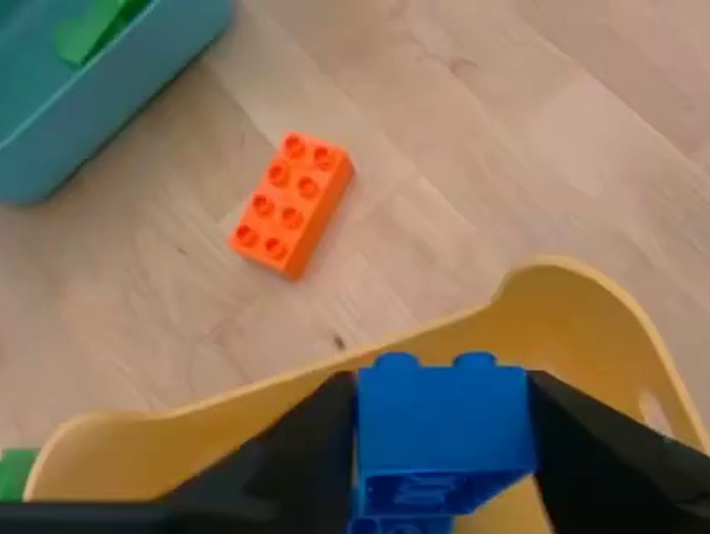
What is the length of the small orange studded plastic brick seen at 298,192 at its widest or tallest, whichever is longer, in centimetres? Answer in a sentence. In the real world, the longest dimension of the small orange studded plastic brick seen at 298,192 is about 6.1 centimetres.
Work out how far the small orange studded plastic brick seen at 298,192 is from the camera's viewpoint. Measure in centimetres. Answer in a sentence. The camera sees the small orange studded plastic brick seen at 298,192 at a depth of 24.3 centimetres.
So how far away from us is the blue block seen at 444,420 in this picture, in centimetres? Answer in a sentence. The camera is separated from the blue block seen at 444,420 by 9.6 centimetres.
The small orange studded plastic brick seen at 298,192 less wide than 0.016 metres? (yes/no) no
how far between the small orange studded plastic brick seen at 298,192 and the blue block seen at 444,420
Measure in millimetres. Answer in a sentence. Measured point to point, the small orange studded plastic brick seen at 298,192 and the blue block seen at 444,420 are 171 millimetres apart.
